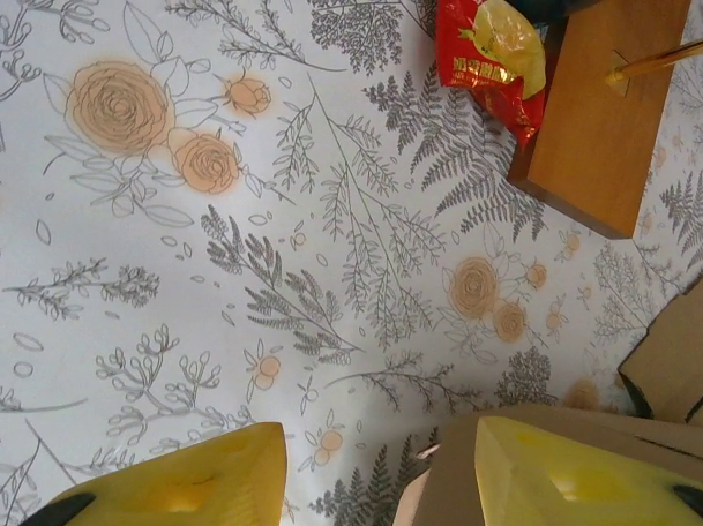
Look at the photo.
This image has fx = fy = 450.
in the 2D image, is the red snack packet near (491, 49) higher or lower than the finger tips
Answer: higher
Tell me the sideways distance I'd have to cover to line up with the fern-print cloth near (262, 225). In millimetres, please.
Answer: left by 58
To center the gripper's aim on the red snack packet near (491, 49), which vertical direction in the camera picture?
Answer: up
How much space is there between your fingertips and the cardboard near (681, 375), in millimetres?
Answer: 419
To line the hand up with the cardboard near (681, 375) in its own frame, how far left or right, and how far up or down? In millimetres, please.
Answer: right by 276, down by 184
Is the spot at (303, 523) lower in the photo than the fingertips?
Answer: yes
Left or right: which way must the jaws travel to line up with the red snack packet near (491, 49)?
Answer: right
